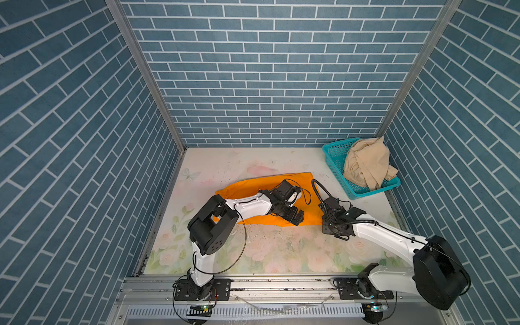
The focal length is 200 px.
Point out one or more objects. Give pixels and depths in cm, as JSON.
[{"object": "beige shorts", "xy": [367, 161], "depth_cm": 102.3}, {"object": "teal plastic basket", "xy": [335, 152], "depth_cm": 116.7}]
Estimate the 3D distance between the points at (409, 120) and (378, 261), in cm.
66.9
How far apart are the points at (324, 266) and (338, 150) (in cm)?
63.2
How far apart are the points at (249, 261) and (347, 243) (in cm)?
42.9
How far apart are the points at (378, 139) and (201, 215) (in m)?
0.915
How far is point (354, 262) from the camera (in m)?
0.823
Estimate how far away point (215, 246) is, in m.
0.511
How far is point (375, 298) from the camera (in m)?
0.729
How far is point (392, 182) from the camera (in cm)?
97.1
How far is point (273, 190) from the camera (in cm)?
76.5
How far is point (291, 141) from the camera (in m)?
1.258
